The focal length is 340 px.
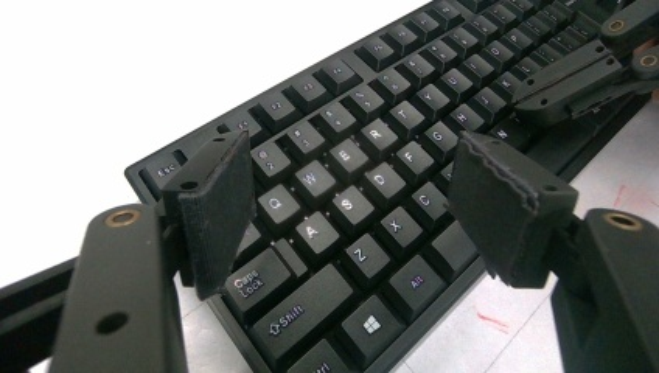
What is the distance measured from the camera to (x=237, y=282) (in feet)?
0.399

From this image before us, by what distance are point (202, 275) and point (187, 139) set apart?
8.9cm

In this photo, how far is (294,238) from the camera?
0.133 m

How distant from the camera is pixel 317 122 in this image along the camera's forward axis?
0.520 ft

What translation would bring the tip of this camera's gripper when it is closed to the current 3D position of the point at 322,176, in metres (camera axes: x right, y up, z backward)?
(-0.008, 0.000, -0.035)

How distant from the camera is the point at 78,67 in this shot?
0.605 feet

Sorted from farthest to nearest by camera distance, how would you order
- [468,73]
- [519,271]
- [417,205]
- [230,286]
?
[468,73] > [417,205] > [230,286] > [519,271]

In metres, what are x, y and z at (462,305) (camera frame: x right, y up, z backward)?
(0.057, -0.051, -0.143)

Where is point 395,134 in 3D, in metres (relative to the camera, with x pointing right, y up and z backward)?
(0.032, 0.025, -0.163)

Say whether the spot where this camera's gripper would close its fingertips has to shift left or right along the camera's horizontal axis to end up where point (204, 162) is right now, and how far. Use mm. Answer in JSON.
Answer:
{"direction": "left", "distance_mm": 37}

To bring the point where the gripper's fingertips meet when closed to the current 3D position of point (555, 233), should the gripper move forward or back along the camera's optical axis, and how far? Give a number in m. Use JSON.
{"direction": "back", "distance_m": 0.037}

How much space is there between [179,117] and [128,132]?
0.026 m

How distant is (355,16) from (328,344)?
20.2 cm

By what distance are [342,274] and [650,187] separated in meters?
0.177

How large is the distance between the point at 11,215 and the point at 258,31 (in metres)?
0.158

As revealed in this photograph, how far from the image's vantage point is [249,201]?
0.108 m

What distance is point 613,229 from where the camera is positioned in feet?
0.211

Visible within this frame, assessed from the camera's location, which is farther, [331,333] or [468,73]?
[468,73]

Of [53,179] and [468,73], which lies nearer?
[53,179]

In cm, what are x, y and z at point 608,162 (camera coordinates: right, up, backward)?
(15.4, 1.3, -18.5)

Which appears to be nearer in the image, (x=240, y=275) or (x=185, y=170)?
(x=185, y=170)

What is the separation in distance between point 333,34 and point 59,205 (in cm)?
17.5

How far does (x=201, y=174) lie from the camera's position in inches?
3.19

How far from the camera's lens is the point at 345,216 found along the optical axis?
5.34 inches

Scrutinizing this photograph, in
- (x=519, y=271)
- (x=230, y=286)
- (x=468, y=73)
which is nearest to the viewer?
(x=519, y=271)

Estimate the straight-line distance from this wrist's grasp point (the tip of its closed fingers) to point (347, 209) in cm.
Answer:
3.3

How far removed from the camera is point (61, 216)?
147 mm
